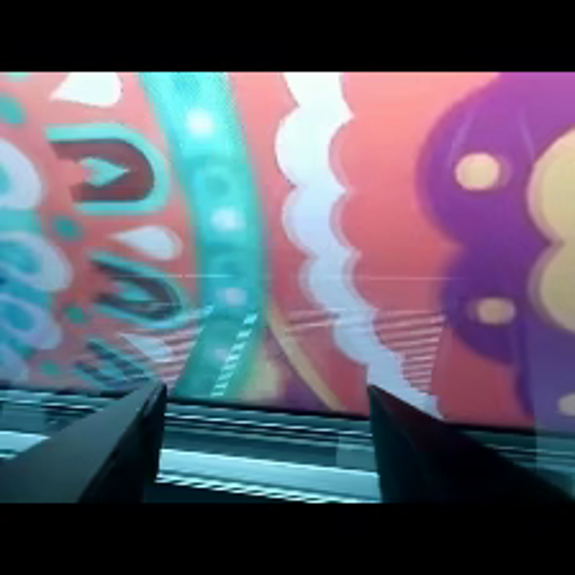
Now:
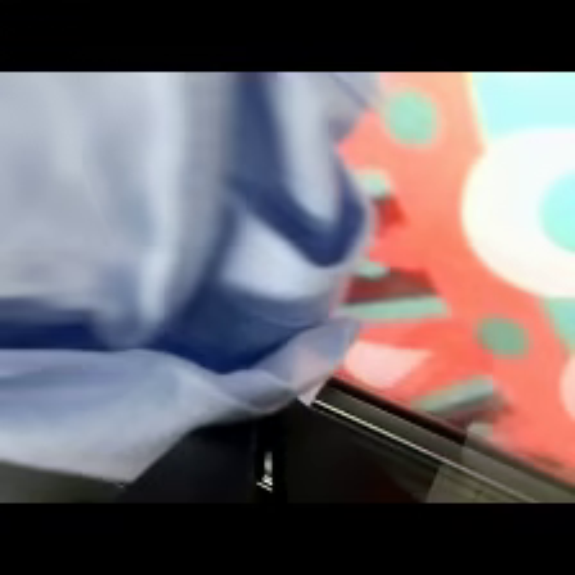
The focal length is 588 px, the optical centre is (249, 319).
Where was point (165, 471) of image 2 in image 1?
on the gripper
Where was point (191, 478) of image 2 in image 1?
on the gripper
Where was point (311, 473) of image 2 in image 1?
on the gripper
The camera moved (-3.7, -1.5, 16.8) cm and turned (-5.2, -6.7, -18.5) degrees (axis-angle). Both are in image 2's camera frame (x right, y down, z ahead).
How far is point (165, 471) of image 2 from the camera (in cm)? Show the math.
In image 1: it moves with the camera, so can't triangulate
Estimated depth ≈ 10.5 cm
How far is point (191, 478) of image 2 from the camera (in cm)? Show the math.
In image 1: it moves with the camera, so can't triangulate
Estimated depth ≈ 10.3 cm
